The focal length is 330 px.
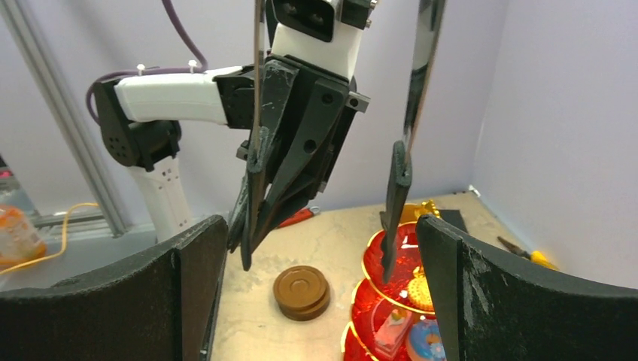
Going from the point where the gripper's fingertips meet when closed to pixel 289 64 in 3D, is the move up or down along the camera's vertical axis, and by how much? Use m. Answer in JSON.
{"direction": "up", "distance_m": 0.095}

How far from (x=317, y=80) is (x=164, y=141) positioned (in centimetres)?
36.8

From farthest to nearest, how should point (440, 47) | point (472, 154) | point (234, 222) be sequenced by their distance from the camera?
point (472, 154) > point (440, 47) > point (234, 222)

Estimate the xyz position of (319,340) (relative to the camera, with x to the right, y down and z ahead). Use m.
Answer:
(-0.011, 0.284, 0.599)

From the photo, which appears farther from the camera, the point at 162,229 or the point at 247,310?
the point at 247,310

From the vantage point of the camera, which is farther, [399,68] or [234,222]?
[399,68]

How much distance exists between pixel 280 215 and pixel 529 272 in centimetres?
18.2

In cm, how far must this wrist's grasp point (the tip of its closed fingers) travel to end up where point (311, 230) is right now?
72.9

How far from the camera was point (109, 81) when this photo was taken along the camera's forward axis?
0.41 metres

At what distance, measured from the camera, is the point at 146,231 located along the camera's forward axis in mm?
903

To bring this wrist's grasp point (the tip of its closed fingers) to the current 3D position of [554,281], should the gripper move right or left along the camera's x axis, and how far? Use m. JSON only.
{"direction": "right", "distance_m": 0.053}

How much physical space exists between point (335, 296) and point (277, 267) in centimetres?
16.1

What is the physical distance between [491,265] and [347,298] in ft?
2.06

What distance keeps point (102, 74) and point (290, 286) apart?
2.066 ft

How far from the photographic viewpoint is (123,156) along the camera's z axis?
18.53 inches

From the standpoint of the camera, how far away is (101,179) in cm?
81.8

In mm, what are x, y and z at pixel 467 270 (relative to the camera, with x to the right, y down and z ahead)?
(43, 25, 98)

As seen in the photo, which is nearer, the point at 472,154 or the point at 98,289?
the point at 98,289

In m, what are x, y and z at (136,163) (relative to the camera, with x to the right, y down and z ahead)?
(-0.276, -0.033, 0.474)

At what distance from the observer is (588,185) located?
0.62 meters

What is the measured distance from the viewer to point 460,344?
4.05 inches

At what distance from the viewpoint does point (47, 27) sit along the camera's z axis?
0.67 m

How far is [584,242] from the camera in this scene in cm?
63.4

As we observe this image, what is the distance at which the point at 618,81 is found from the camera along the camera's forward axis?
541 millimetres

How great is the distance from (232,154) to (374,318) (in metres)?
0.57

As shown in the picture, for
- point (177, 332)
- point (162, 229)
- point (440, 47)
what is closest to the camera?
point (177, 332)

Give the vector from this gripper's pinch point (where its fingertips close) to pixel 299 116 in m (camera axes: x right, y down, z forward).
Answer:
(-0.016, -0.062, 0.072)
